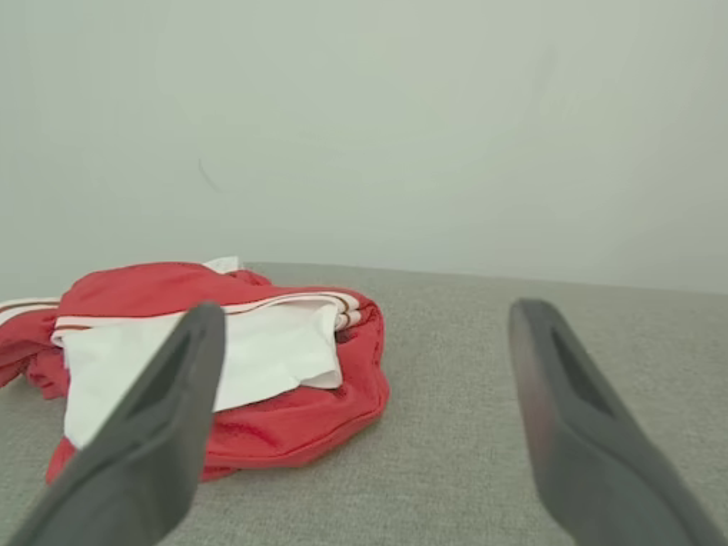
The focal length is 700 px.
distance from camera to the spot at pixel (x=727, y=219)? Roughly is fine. 615 mm
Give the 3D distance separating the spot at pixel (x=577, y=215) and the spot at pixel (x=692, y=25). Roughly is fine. 179 mm
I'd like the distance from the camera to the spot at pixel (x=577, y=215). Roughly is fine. 638 mm
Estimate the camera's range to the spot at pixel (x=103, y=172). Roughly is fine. 712 mm
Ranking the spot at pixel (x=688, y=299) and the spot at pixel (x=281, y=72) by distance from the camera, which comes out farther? The spot at pixel (x=281, y=72)
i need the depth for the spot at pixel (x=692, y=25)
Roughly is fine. 566 mm
